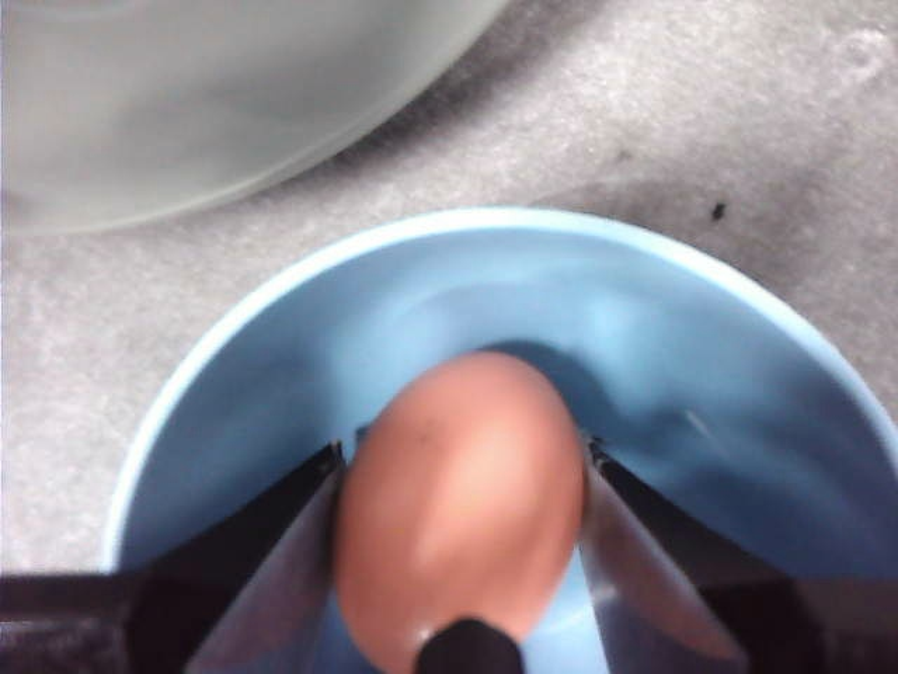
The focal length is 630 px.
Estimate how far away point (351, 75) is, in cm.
10.9
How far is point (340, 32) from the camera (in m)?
0.116
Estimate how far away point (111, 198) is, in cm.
12.3
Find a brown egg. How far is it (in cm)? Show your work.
Location: (459, 511)
Edge pixels: (458, 358), (458, 618)
Size in pixels = 618 − 358 = 260 px
True size ≈ 4.4 cm
Depth = focal length × true size / size in pixels = 630 × 4.4 / 260 = 10.7 cm
